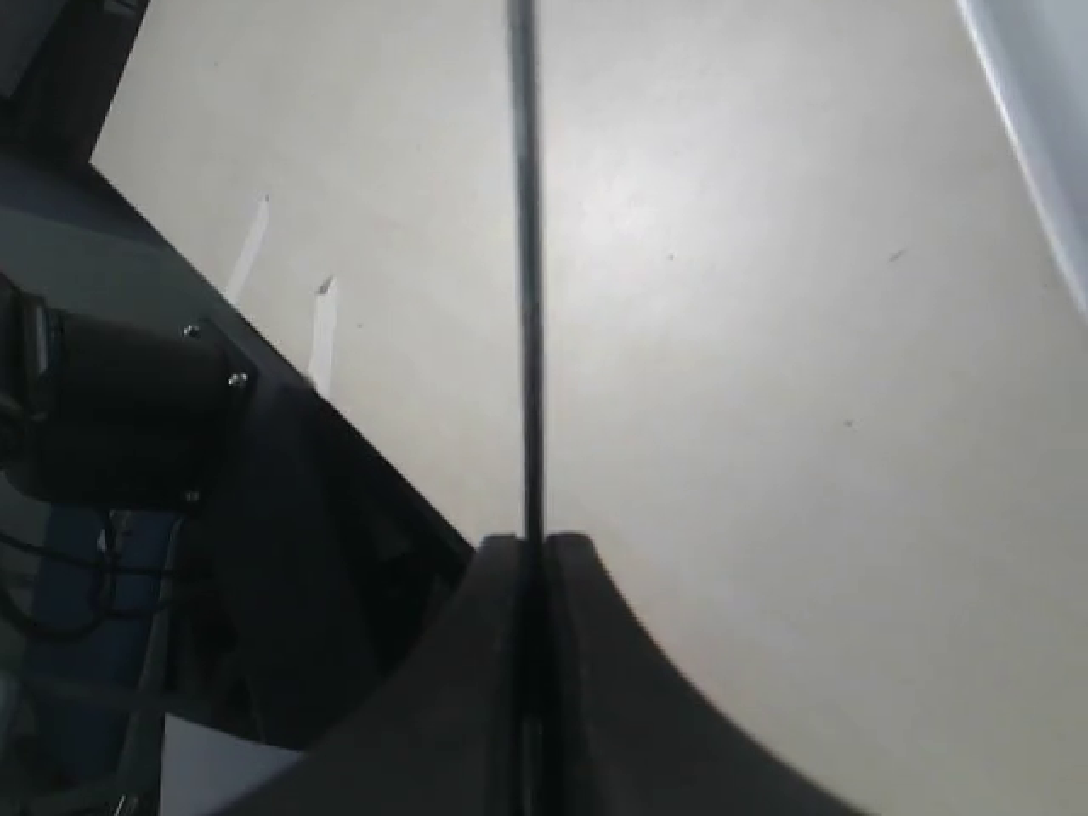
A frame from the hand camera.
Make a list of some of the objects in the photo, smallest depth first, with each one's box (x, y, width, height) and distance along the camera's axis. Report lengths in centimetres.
1. white plastic tray: [959, 0, 129, 316]; 22.0 cm
2. white tape strip: [308, 277, 30, 121]; 43.2 cm
3. white tape strip: [224, 196, 45, 110]; 51.2 cm

